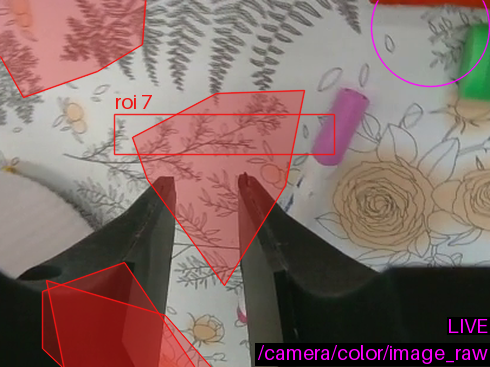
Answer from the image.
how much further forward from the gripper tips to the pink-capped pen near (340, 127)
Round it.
4 centimeters
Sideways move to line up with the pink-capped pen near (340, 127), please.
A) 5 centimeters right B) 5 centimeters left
A)
